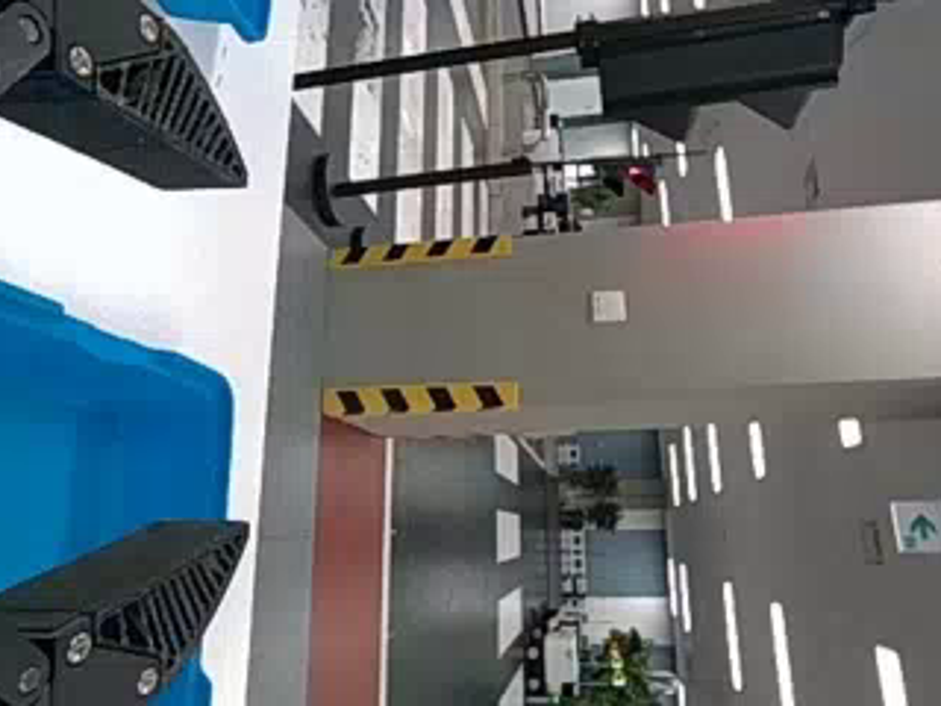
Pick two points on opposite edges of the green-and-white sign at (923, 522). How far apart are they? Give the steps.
Real size ≈ 23.3 cm
Edge pixels: (923, 501), (923, 551)
Apparent size = 551 − 501 = 50 px
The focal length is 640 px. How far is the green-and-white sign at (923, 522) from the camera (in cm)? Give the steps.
Depth = focal length × real size / apparent size = 640 × 23.3 / 50 = 298.2 cm
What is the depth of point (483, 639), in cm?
544.9
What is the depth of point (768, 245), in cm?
235.2
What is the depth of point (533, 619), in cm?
810.8
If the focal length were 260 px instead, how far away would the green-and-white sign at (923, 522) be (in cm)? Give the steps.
Depth = focal length × real size / apparent size = 260 × 23.3 / 50 = 121.2 cm
